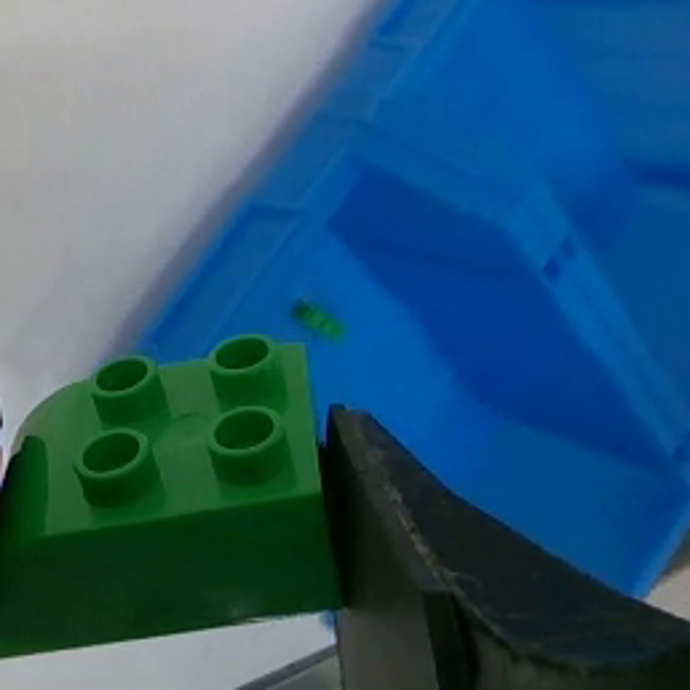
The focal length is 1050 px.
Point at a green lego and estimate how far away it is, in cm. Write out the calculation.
Location: (161, 509)
Edge pixels: (2, 514), (320, 468)
Span in the image = √((320 - 2)² + (514 - 468)²) = 321 px
Actual span ≈ 3.9 cm
Depth = focal length · actual span / span in the image = 1050 · 3.9 / 321 = 12.8 cm
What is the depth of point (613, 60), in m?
0.495
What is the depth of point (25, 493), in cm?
12.9
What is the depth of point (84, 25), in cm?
37.5
